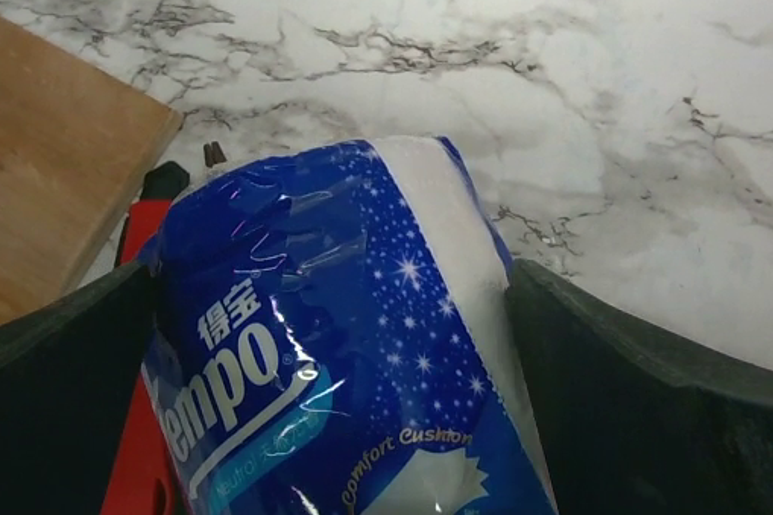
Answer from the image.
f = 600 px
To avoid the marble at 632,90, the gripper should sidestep left.
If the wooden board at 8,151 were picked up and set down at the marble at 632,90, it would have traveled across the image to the right.
